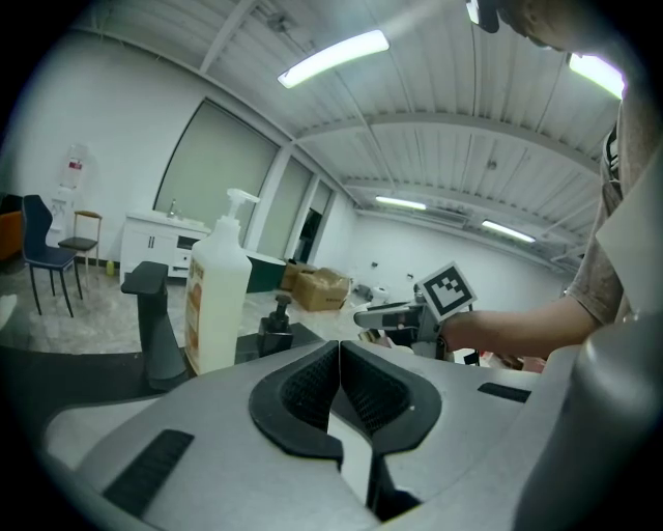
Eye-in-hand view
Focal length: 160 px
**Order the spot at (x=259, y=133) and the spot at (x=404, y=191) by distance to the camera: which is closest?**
the spot at (x=259, y=133)

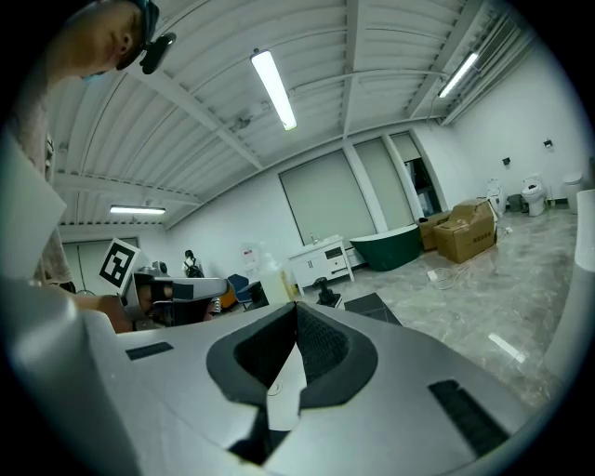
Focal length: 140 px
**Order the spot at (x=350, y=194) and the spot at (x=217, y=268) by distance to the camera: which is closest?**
the spot at (x=350, y=194)

